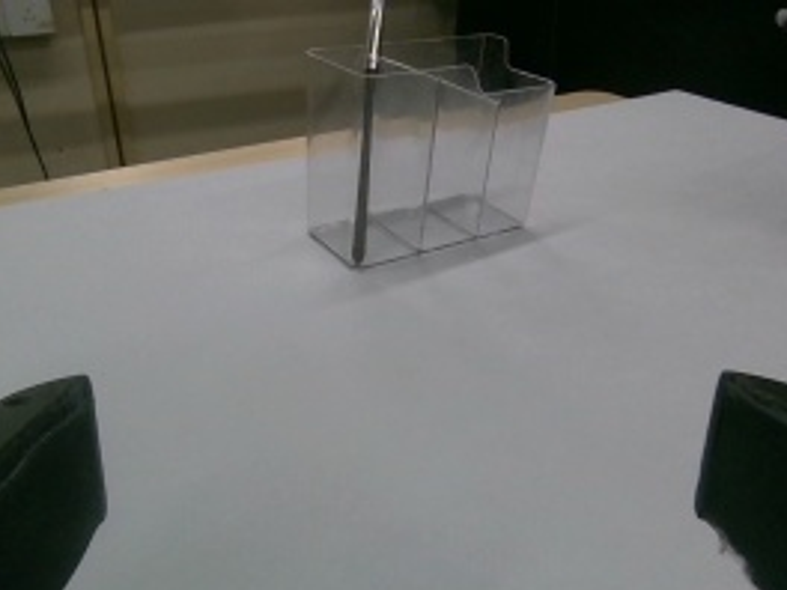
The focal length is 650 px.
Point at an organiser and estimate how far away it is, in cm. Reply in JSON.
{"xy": [448, 141], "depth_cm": 33.2}
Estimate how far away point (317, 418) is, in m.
0.255
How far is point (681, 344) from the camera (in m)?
0.303
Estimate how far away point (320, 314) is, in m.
0.316
